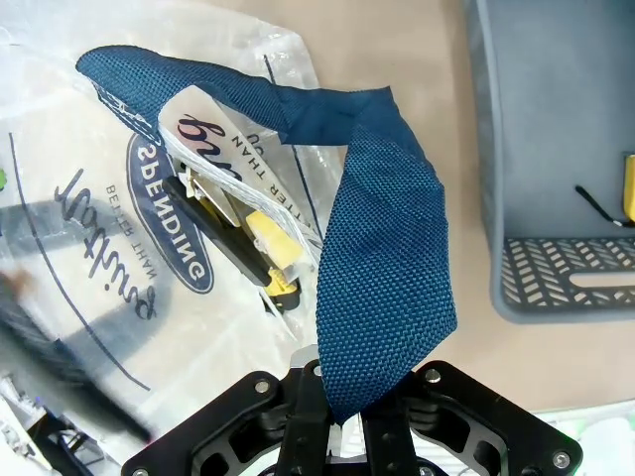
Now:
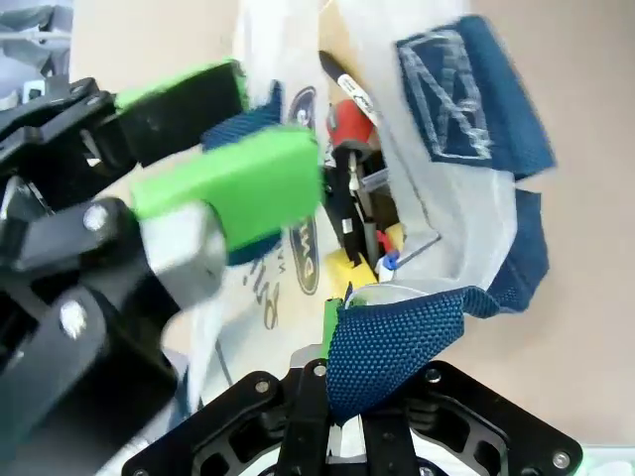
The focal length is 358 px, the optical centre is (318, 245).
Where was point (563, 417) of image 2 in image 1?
[512, 381]
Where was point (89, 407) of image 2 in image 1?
on the gripper
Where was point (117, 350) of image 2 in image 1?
on the gripper
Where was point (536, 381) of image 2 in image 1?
[466, 347]
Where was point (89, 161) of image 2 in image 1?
out of view
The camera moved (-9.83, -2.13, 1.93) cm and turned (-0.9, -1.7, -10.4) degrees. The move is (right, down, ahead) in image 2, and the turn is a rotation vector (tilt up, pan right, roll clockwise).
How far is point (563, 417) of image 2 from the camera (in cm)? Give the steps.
In image 1: (512, 381)
Lens distortion: too large to triangulate
Depth by eye: about 33.0 cm
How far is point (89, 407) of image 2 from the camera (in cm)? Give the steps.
In image 1: it moves with the camera, so can't triangulate
Depth by eye: about 4.6 cm
